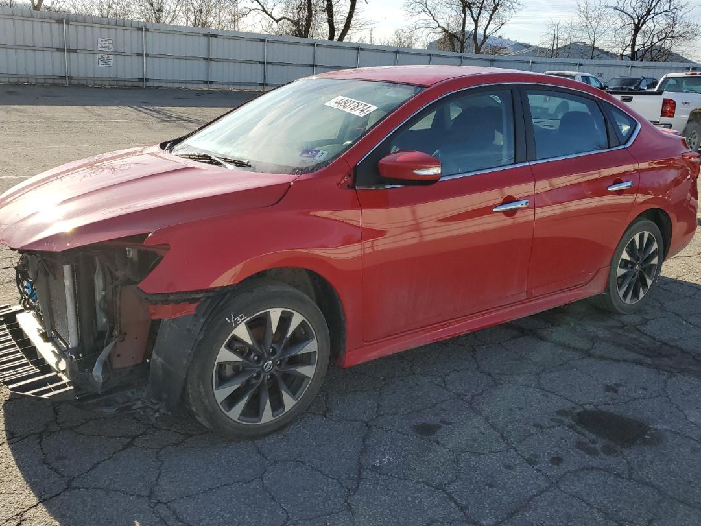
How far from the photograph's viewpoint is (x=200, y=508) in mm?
2692

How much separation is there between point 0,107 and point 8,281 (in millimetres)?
13181

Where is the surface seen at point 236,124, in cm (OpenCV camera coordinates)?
(-72, -88, 423)

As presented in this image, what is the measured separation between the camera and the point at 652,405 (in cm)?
378

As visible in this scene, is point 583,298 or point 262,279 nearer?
point 262,279

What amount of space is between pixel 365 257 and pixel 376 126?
696mm

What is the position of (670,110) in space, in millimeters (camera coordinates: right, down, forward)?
(6899, -3291, 14606)

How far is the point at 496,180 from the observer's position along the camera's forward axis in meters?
3.83

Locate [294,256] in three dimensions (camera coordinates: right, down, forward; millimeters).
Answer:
(-259, -30, 3072)

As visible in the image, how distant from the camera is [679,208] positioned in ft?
16.9

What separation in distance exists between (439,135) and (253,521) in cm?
221

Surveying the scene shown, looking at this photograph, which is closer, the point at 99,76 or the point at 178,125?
the point at 178,125

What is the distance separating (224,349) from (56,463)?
34.4 inches

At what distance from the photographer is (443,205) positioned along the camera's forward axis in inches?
141

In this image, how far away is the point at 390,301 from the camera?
3489 millimetres

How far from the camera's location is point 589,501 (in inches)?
114

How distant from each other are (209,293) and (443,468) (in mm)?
1318

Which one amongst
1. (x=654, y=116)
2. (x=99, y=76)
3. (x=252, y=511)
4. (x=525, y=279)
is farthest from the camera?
(x=99, y=76)

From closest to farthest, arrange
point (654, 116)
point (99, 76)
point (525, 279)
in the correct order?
point (525, 279) < point (654, 116) < point (99, 76)

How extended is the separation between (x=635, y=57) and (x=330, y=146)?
57496 millimetres

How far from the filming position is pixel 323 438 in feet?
10.7

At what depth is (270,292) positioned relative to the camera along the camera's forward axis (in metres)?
3.05
